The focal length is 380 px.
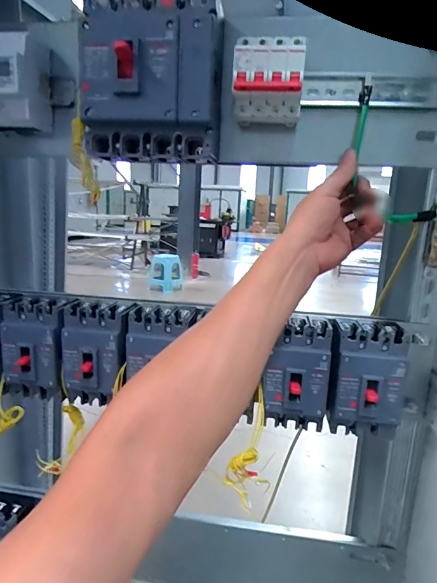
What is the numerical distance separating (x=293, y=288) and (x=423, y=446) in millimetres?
321

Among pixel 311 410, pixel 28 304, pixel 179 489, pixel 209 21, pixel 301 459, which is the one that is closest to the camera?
pixel 179 489

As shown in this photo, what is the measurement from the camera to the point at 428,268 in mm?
470

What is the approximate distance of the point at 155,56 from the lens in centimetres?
39.1

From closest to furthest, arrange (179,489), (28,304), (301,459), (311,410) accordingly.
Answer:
1. (179,489)
2. (311,410)
3. (28,304)
4. (301,459)

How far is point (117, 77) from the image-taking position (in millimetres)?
403

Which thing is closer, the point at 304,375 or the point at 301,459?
the point at 304,375

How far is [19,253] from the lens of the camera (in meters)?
0.711

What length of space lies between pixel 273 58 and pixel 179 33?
0.097 m

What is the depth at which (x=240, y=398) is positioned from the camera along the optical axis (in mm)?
330

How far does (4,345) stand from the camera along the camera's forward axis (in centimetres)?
48.9

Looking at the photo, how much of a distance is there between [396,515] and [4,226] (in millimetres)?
776

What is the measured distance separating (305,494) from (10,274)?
1494 mm

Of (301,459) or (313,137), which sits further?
(301,459)

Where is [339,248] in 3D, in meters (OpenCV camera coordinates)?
(0.131, -0.046, 0.416)

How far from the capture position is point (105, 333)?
0.470 meters

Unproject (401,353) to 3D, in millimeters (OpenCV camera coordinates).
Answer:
(206, 70, 432)

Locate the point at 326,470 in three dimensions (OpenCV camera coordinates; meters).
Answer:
(0.460, 0.763, 1.640)

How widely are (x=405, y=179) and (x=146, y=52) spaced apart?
16.11 inches

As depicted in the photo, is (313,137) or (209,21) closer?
(209,21)

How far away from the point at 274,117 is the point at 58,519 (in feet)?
1.338

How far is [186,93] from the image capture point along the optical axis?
15.48 inches

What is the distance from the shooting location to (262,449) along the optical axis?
1.469 metres
